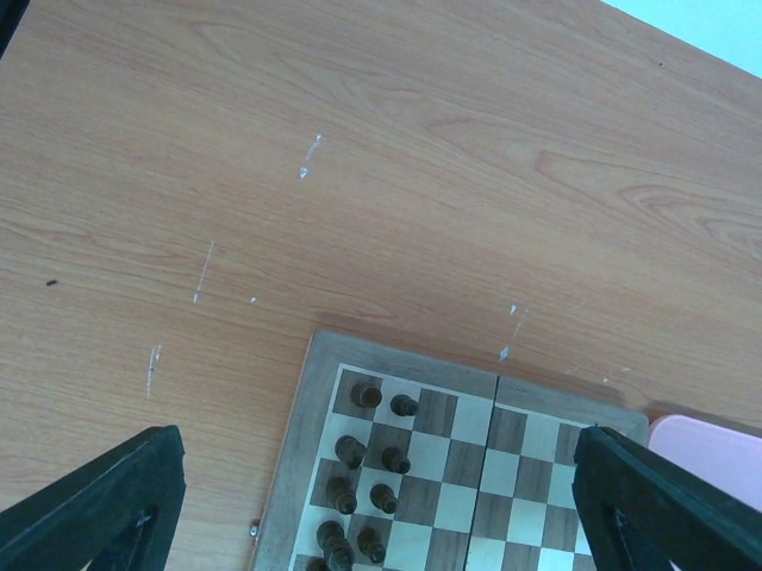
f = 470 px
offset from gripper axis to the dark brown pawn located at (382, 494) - 0.3 centimetres right, then 18.5 centimetres down.
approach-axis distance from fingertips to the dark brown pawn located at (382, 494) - 15.3 centimetres.
